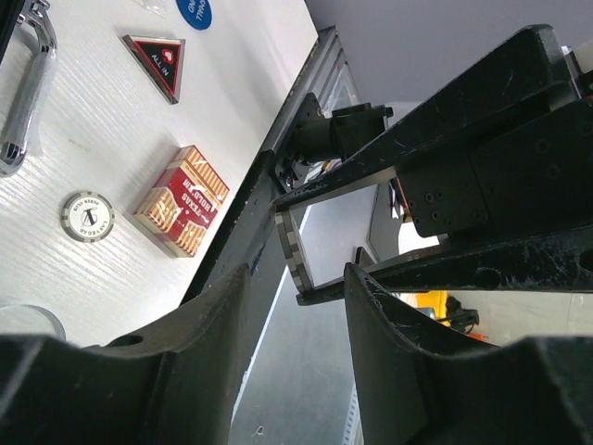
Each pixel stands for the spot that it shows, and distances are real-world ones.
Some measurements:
- Based on this photo, what's the distance between point (63, 97) and point (410, 406)?
- roughly 0.312 m
- If I'm looking through this camera, how far away is point (177, 252)?
- roughly 0.349 m
- Point (410, 406) is how far from the camera?
- roughly 0.064 m
- Calculate the distance from point (375, 150) to point (525, 270).
- roughly 0.070 m
- Find the distance between point (375, 150) and the camera.
- roughly 0.148 m
- Work out how far point (424, 81) is from the camera's viewpoint.
- roughly 0.752 m
- Range to point (151, 180)?
- roughly 0.335 m
